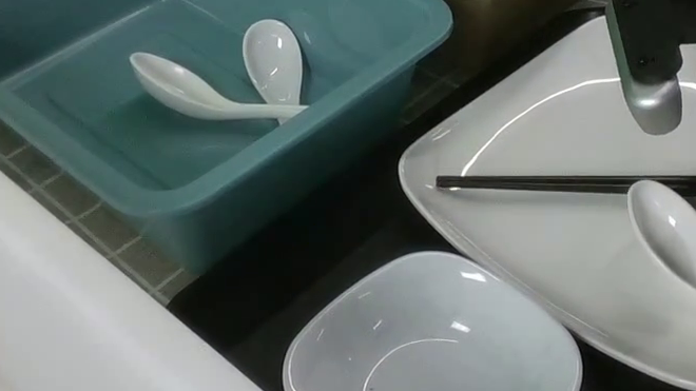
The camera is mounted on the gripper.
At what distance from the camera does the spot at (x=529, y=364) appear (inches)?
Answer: 18.2
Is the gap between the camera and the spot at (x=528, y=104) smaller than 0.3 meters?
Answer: No.
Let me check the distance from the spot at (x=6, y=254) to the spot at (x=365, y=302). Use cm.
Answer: 18.0
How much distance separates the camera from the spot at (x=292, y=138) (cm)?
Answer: 47.9
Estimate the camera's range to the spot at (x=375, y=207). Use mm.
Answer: 551
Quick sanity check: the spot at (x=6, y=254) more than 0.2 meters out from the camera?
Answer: Yes.
